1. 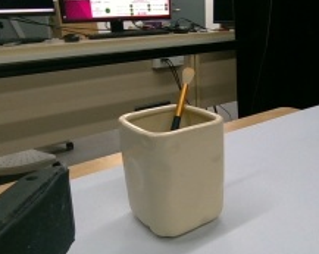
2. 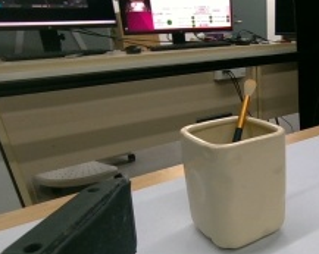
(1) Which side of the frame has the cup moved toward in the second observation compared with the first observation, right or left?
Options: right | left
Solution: right
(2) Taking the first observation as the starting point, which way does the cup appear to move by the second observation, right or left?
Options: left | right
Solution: right
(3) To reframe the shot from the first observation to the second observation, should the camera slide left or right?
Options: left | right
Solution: left
